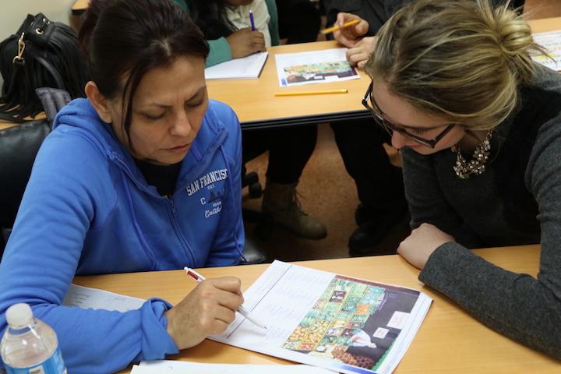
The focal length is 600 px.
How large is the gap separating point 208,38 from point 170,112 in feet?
4.68

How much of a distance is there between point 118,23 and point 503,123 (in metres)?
0.76

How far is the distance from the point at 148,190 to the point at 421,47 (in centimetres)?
62

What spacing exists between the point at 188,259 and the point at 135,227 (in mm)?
164

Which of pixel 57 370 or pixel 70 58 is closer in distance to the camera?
pixel 57 370

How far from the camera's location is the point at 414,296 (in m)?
1.11

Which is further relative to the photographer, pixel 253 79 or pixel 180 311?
pixel 253 79

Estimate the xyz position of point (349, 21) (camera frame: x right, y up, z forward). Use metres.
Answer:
(0.27, 0.65, 2.34)

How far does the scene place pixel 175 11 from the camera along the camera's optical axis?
1174 mm

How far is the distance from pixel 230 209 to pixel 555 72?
0.78m

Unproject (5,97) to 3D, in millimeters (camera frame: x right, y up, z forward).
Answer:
(-950, 308, 2062)

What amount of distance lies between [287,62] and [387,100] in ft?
4.02

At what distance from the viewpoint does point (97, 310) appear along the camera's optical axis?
1047 millimetres

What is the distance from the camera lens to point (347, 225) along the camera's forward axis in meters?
2.75

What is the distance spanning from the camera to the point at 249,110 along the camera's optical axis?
194 cm

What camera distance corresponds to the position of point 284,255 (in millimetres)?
2590

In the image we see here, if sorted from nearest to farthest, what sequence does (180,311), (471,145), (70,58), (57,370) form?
1. (57,370)
2. (180,311)
3. (471,145)
4. (70,58)

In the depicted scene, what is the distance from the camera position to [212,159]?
4.52ft

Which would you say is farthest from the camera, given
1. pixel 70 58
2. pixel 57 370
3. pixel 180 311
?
pixel 70 58

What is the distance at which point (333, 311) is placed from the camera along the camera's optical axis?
1.09m

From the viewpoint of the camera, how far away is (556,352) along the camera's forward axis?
0.96m

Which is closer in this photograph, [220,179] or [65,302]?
[65,302]

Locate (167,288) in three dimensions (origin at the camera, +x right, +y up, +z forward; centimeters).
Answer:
(-23, -20, 120)
